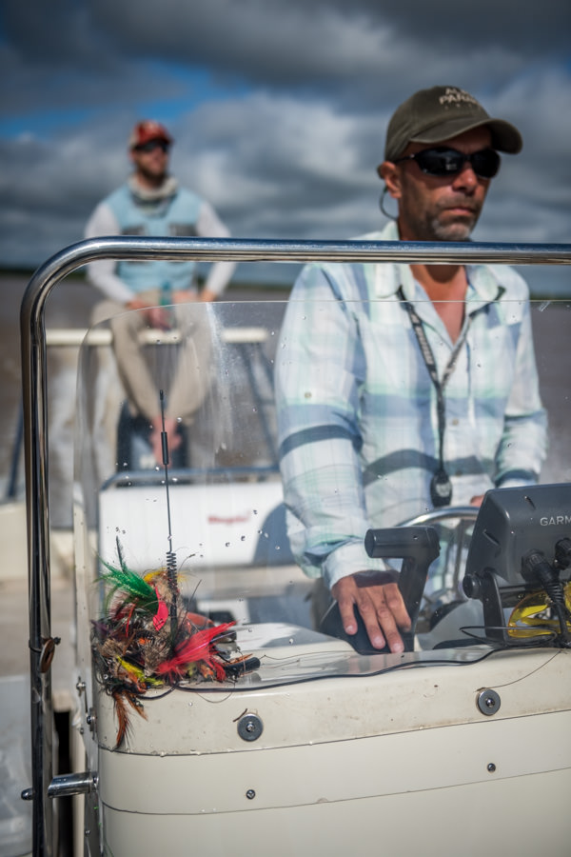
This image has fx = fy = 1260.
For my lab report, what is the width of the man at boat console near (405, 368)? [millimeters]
391 millimeters
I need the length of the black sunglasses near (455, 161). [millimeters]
187 millimeters
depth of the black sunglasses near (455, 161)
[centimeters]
228 centimeters
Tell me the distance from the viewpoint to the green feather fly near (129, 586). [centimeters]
162 centimeters
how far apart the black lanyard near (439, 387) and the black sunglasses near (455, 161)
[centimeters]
60 centimeters
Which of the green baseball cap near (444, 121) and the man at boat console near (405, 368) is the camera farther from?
the green baseball cap
